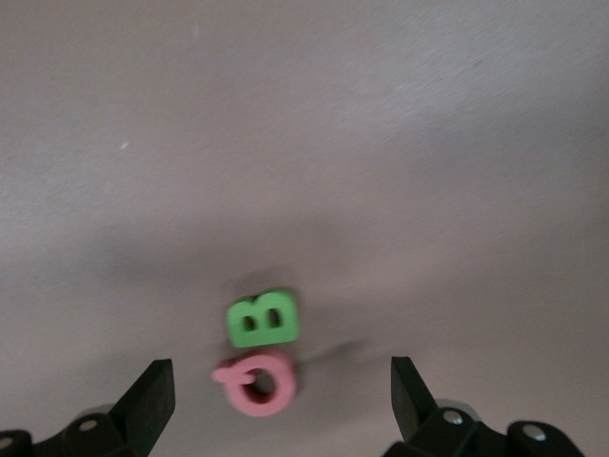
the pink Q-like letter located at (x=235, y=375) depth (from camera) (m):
0.18
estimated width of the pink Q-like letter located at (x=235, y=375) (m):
0.03
